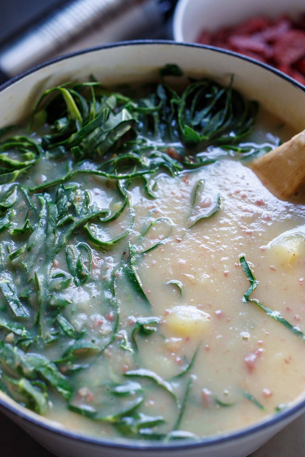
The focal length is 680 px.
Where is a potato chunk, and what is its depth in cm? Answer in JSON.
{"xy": [187, 321], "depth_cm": 44.6}
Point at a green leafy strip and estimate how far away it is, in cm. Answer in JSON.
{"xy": [155, 379], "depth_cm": 42.4}
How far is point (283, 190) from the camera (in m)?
0.520
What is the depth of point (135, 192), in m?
0.517
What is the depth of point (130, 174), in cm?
51.8
